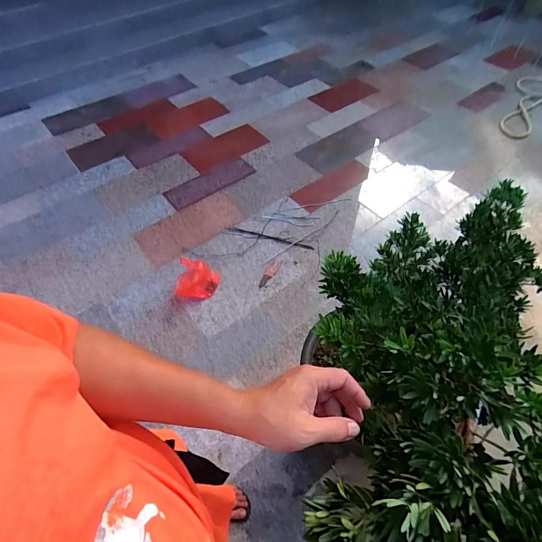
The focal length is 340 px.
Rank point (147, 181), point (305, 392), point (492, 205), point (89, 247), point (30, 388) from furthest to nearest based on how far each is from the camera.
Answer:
point (147, 181) > point (89, 247) > point (492, 205) > point (305, 392) > point (30, 388)

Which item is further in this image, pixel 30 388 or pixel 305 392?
pixel 305 392

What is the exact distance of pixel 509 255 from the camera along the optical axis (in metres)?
0.82

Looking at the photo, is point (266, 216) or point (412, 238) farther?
point (266, 216)

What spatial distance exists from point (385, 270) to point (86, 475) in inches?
38.69

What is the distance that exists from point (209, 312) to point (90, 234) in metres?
0.83

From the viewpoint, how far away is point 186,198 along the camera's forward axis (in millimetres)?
2063

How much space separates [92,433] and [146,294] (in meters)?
1.47

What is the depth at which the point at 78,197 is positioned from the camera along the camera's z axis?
1.97 m

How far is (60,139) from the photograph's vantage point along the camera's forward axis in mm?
2295

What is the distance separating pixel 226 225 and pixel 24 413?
1739 mm

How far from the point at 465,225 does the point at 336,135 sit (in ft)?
5.53

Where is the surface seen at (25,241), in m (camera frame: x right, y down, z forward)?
(-1.308, -0.158, 1.809)

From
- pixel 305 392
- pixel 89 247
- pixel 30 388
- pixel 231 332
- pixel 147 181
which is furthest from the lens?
pixel 147 181

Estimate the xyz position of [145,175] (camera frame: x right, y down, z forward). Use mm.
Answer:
(-776, -587, 2096)

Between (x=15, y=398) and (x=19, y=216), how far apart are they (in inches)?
82.20

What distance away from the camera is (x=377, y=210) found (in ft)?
6.66

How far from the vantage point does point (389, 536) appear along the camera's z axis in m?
0.27

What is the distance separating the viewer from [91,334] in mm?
385

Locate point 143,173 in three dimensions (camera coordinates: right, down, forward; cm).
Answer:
(-79.3, -60.7, 210.5)

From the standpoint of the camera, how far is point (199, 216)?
194.9cm

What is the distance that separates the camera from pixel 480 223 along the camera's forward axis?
3.132 ft
